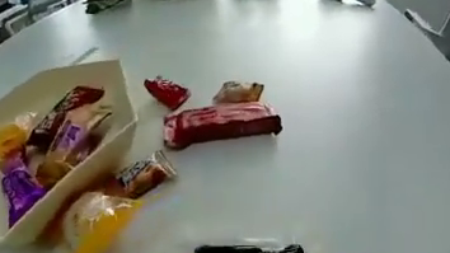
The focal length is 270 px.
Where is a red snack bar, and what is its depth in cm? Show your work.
Location: (225, 121)
Edges: (164, 132), (276, 114)
Apparent size = sqrt((276 - 164)**2 + (132 - 114)**2) = 113 px
True size ~ 8.2 cm
Distance = focal length * true size / apparent size = 270 * 8.2 / 113 = 19.6 cm
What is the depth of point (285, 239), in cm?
13.6
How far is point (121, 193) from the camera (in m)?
0.147
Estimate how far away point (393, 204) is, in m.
0.151
